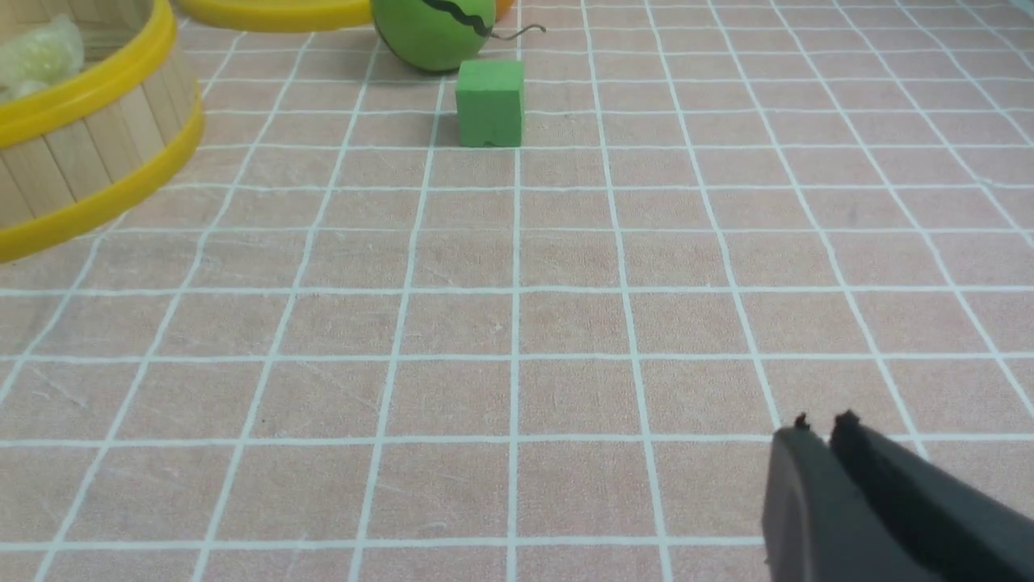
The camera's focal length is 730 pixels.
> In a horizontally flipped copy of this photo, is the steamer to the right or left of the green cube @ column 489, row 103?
Right
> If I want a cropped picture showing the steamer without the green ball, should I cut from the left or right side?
Right
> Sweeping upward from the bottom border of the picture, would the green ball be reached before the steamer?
No
